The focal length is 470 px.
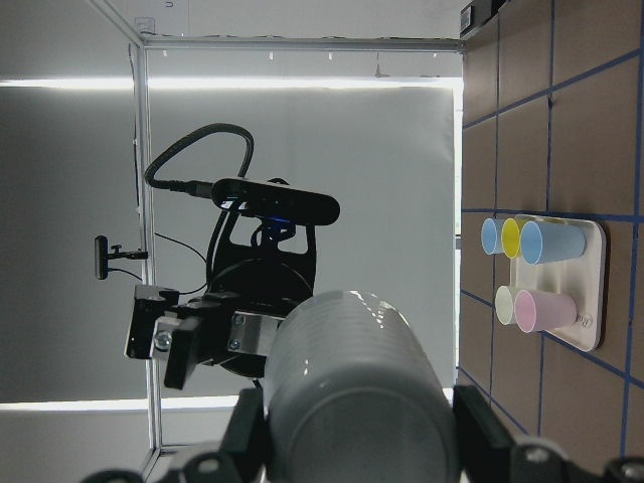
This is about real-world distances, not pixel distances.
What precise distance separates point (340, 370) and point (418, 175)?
2087mm

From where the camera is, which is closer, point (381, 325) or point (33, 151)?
point (381, 325)

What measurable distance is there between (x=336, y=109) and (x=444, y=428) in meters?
2.065

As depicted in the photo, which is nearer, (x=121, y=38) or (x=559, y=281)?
(x=559, y=281)

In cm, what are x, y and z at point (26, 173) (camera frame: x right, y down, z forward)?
(-136.1, -31.9, 213.7)

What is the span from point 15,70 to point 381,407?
253.8 cm

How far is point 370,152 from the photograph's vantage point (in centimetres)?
213.5

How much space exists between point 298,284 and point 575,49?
0.745m

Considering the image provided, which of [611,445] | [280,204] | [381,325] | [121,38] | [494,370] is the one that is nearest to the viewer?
[381,325]

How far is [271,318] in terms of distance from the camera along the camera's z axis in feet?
0.992

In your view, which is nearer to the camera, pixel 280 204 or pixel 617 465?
pixel 617 465

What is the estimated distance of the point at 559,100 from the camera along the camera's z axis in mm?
861

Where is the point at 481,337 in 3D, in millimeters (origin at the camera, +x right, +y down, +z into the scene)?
(423, 253, 1247)

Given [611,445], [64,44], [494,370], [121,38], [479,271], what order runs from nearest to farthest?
[611,445] < [494,370] < [479,271] < [121,38] < [64,44]

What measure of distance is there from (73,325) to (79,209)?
0.554 m

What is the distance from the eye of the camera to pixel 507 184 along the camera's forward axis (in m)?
1.081

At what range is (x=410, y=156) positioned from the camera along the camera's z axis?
84.45 inches

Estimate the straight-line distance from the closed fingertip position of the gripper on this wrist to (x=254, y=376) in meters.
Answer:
0.165

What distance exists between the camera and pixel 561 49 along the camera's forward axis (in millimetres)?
844

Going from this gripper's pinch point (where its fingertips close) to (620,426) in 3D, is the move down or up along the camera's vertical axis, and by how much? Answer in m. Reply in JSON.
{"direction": "down", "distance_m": 0.229}

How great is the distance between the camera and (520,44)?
0.989 metres

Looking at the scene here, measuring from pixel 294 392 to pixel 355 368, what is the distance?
22 mm

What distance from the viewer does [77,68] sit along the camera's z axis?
2097 mm

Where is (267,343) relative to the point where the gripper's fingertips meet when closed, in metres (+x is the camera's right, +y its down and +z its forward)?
(-0.048, 0.007, 0.141)

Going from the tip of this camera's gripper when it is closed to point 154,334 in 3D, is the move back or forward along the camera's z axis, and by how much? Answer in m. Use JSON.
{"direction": "forward", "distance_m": 0.119}

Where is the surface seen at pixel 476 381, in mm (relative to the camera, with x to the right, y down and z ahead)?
(422, 383, 1286)

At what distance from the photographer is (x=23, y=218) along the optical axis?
2.159m
